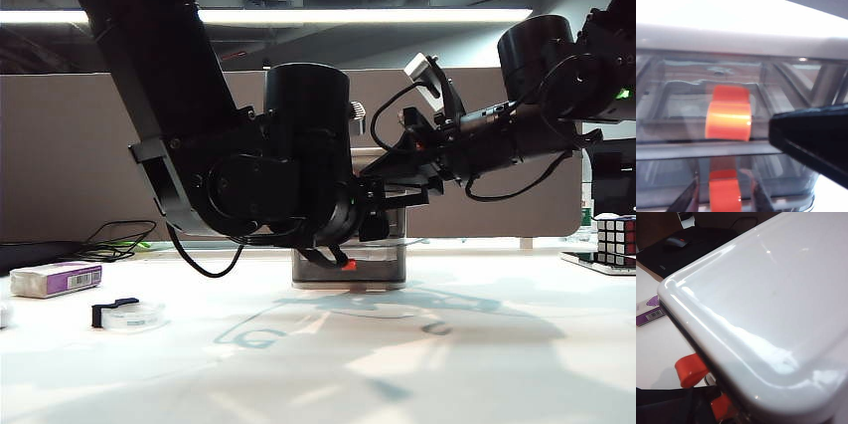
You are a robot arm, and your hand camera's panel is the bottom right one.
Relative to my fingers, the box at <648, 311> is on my left.
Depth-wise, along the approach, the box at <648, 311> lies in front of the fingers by 11.1 in.
